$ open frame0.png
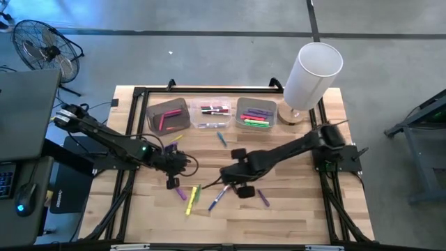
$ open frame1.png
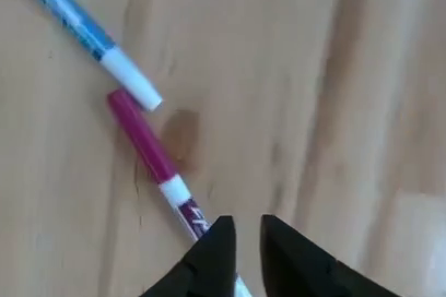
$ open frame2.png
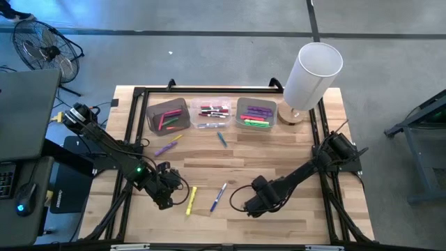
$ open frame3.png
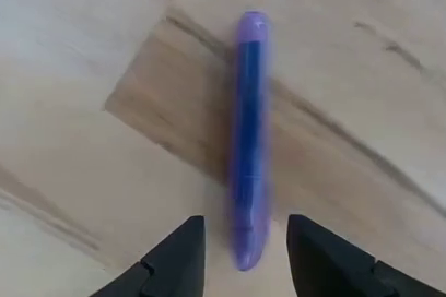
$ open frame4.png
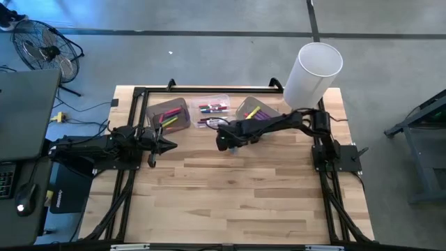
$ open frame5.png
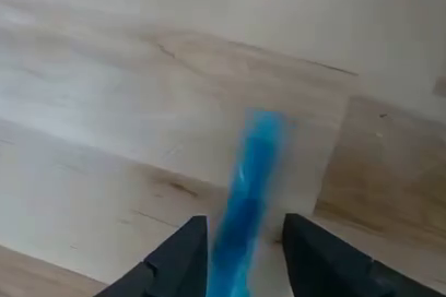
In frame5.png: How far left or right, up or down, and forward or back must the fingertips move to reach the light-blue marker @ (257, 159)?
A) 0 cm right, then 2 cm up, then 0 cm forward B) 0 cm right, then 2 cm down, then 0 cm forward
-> A
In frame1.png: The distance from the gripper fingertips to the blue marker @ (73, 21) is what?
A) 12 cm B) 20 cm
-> A
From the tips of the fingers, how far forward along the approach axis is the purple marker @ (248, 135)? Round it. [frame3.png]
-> 2 cm.
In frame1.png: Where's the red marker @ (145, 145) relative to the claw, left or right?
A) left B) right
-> A
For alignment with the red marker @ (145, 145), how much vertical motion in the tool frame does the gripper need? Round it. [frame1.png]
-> 1 cm up.
